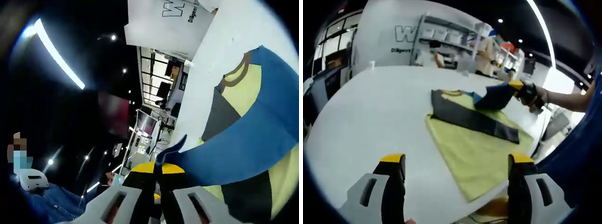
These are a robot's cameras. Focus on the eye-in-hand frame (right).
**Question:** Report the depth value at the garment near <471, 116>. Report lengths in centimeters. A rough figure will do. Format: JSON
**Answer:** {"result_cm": 35}

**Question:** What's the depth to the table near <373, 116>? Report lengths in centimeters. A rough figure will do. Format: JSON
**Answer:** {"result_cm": 22}

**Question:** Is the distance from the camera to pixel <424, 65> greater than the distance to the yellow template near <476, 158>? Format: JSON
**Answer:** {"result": true}

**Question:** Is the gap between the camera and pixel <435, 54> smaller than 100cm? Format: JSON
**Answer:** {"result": false}

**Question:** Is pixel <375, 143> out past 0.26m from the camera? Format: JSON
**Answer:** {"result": false}

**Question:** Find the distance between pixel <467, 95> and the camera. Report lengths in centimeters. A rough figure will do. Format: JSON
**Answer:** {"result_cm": 51}

